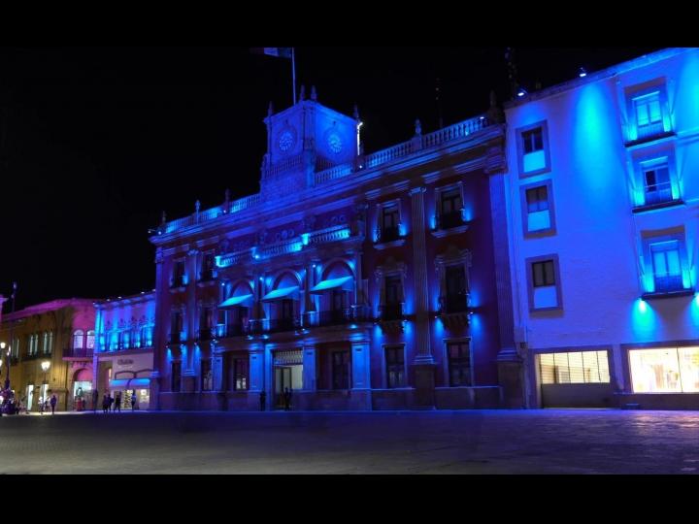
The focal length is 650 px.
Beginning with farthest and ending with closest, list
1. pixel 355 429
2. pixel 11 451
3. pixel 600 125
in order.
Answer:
1. pixel 600 125
2. pixel 355 429
3. pixel 11 451

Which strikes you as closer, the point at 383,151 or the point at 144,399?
the point at 383,151

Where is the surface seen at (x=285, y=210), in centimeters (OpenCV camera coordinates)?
(-391, -319, 3994)

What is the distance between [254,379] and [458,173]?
1768cm

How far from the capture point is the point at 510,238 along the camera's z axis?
29859mm

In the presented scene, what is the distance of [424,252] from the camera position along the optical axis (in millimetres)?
33156

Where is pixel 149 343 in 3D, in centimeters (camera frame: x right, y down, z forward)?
(-1586, 652, 5162)

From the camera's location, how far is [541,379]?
2825cm

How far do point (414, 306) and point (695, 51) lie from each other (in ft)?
54.2

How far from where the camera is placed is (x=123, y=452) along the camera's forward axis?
12492 mm

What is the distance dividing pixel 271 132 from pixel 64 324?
3072 cm

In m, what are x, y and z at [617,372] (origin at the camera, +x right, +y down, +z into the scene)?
(10.73, 4.40, 25.95)

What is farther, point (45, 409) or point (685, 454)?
point (45, 409)

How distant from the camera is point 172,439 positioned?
52.2 feet

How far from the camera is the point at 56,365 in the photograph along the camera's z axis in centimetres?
5919

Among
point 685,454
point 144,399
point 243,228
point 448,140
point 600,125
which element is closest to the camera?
point 685,454

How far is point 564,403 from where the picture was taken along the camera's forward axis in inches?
1077

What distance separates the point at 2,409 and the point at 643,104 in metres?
45.3

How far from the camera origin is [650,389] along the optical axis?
25.3 meters

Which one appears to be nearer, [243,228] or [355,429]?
[355,429]

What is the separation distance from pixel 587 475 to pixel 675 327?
2038cm

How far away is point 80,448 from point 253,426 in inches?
291

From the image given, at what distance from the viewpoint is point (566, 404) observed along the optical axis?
89.6ft
